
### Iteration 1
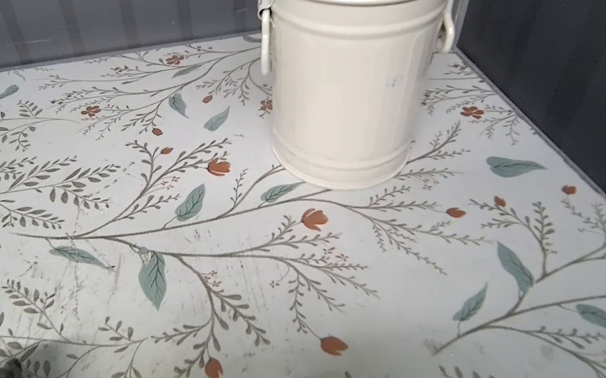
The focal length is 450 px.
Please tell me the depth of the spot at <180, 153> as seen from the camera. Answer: 31.3 cm.

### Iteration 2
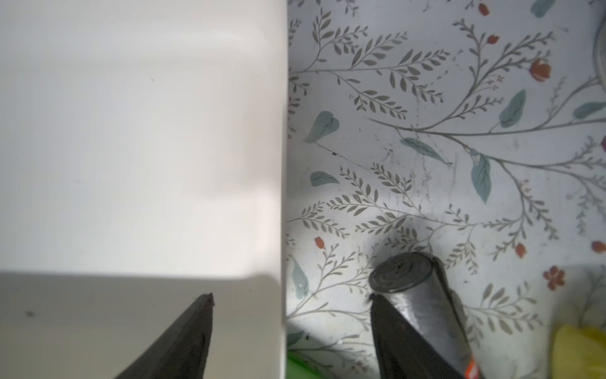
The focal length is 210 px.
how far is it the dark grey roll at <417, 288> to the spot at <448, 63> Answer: 16.3 cm.
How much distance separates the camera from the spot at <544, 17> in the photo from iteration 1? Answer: 39.2 cm.
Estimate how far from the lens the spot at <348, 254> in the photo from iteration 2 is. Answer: 17.2 cm.

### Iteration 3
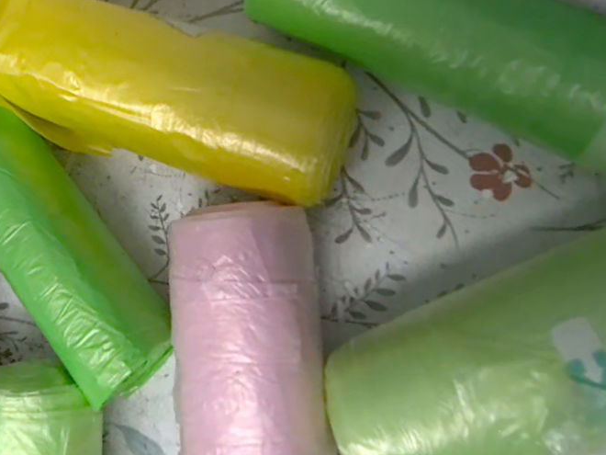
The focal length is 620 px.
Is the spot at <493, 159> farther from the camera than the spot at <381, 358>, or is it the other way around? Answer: The spot at <493, 159>.
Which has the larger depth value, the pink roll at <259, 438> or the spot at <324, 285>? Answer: The spot at <324, 285>.
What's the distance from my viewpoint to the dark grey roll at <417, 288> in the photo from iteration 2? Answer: 13.0 cm.
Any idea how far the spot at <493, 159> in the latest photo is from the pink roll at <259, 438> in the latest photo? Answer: 12.3 cm.
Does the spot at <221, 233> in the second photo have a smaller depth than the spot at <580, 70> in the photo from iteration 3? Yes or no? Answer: Yes.
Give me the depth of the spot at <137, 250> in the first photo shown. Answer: 25.3 cm.
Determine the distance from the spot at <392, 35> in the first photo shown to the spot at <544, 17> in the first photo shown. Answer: 22.5 cm.
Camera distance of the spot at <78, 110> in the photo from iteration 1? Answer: 34.1 cm.
